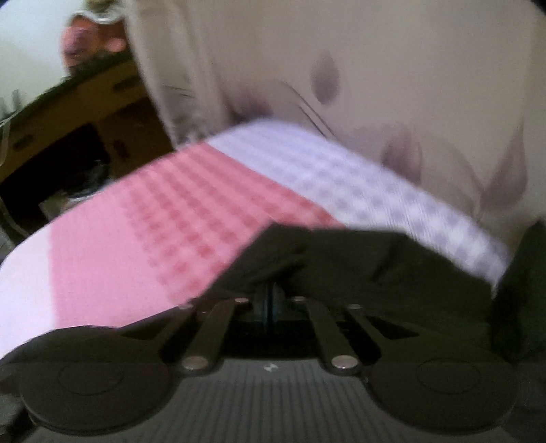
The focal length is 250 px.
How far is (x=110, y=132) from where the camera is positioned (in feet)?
2.081

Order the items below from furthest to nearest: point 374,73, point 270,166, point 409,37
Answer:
point 270,166, point 374,73, point 409,37

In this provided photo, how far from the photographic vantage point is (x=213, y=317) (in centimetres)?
8.0

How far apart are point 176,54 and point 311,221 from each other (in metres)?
0.658

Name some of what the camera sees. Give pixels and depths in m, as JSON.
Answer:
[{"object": "quilt", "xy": [171, 211], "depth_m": 0.266}]

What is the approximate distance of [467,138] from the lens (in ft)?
0.584

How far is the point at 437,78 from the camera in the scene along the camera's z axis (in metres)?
0.172

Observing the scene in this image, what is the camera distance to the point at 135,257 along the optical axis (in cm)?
22.1

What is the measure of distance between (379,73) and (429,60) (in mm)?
67

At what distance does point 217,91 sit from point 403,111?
346mm

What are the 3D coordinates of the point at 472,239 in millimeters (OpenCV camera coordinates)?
(199, 8, 199)

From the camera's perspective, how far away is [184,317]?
0.259 ft

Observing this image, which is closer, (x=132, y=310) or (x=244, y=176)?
(x=132, y=310)

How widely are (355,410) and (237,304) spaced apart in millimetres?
62

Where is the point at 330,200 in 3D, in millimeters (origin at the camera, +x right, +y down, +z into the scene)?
(59, -33, 261)

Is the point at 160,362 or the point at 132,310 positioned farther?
the point at 132,310

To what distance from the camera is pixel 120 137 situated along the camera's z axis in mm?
665

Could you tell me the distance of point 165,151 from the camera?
0.782 m
